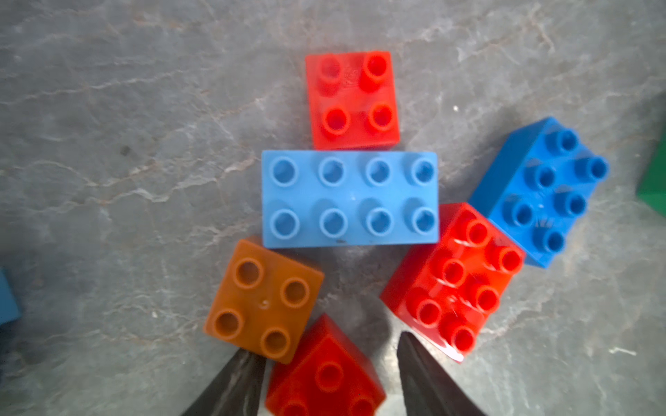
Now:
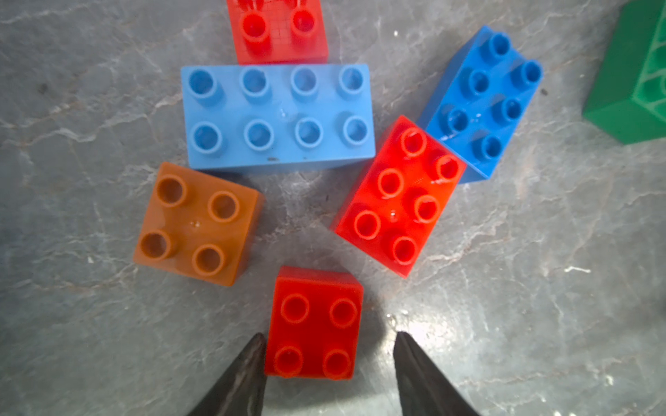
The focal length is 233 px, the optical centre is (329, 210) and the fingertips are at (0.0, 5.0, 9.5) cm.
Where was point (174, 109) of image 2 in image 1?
[242, 174]
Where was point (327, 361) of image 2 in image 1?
out of view
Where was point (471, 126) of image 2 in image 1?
[534, 217]
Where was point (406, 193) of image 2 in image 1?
[466, 281]
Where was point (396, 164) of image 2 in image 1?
[459, 252]
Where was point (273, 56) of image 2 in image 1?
[347, 143]
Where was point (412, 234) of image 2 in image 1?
[470, 324]
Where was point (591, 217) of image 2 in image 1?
[640, 298]
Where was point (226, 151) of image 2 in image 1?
[300, 235]
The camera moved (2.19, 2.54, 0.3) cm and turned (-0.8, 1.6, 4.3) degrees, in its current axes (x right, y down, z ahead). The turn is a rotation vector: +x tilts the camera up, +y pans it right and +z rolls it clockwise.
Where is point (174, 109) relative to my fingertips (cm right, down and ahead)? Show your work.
Same point in image 1: (242, 174)
Lens distortion: small
With the camera's turn undone = (242, 174) rotated by (0.8, -1.6, -4.3) degrees = (232, 177)
Shift in y = 177 - 109 = 68 px
Pixels from centre = 177 - 210 = -33 px
Depth = (focal length * move down - pixels from centre * move ahead) / shift = (233 * 2.54 - (-33) * 0.3) / 68 = (591.82 - (-9.9)) / 68 = 601.72 / 68 = 8.8 cm
Right of the camera ≈ -5.9 cm
Down from the camera ≈ -3.6 cm
Offset = (right, down, depth) - fingertips = (-5.9, -3.6, 8.8) - (0.0, 5.0, 9.5) = (-5.9, -8.6, -0.7) cm
Would closing now pinch that exact spot? no
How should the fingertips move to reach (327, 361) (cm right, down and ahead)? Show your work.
Same point in image 1: out of view, so can't triangulate
Estimated depth ≈ 7.8 cm
Right of the camera ≈ -0.1 cm
Down from the camera ≈ 4.8 cm
Offset = (right, down, depth) - fingertips = (-0.1, 4.8, 7.8) - (0.0, 5.0, 9.5) = (-0.1, -0.2, -1.7) cm
Would closing now pinch that exact spot? maybe
